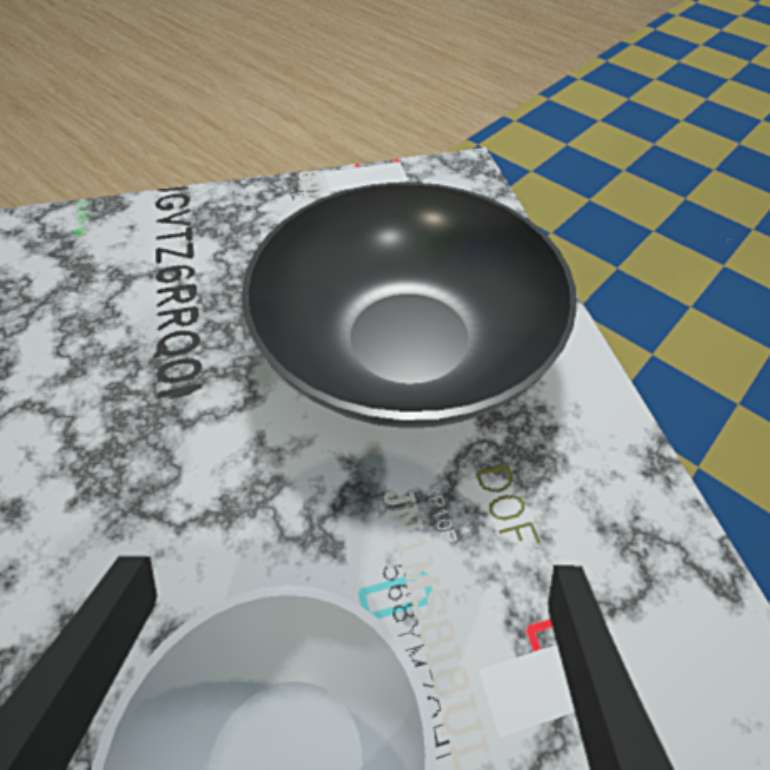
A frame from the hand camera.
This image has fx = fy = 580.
**Question:** What's the left-right separation from the fingertips to pixel x=283, y=605, in cm? Digits only. Use signs: + is right.
**Answer:** -3.3

**Question:** How far in the gripper's pointing direction does the bowl at x=410, y=303 lie beyond the fingertips, in cm? Digits only.
**Answer:** 21.9

**Question:** how much further forward from the jaw tips to the bowl at x=274, y=692
Give it in cm. Digits only.
**Answer:** 5.5

**Question:** Check whether the bowl at x=274, y=692 lies right of the TCP. Reply YES or NO.
**Answer:** NO

**Question:** How does the arm need to move the fingertips, in the gripper frame, to reach pixel x=475, y=253, in cm? Digits only. Positive means right and up and forward.
**Answer:** [4.4, 1.6, 23.5]

**Question:** How far forward until the jaws are level with pixel x=283, y=605, in cm? Digits only.
**Answer:** 6.0

